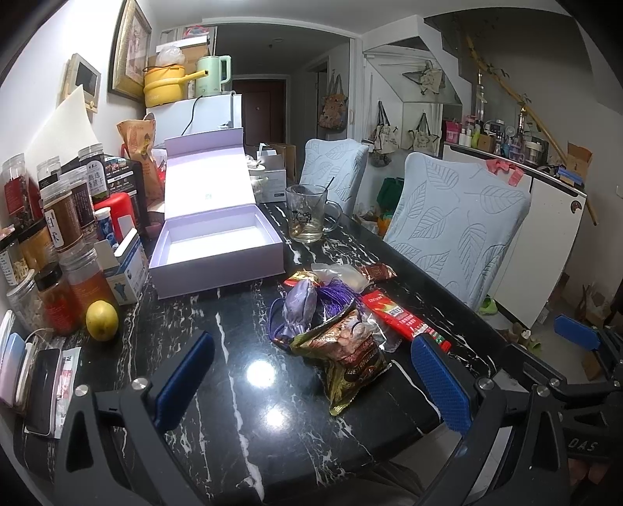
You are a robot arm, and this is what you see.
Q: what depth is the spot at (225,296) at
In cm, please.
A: 34.6
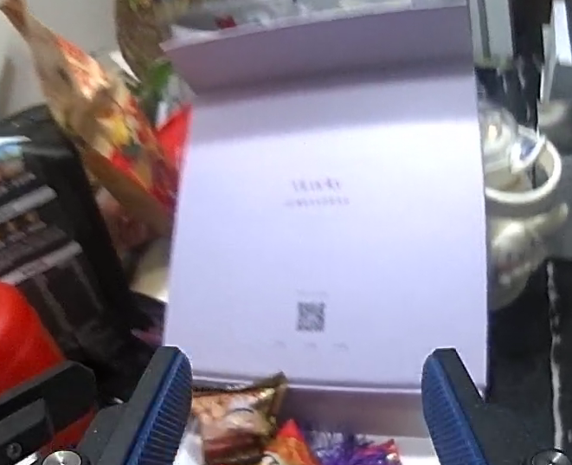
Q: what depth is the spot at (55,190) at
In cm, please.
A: 37.3
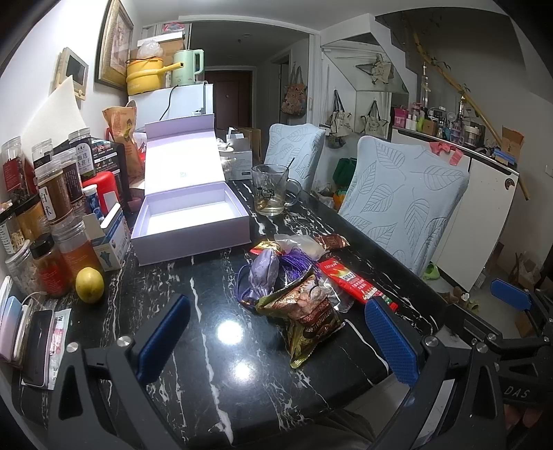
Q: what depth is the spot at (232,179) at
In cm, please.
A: 74.2
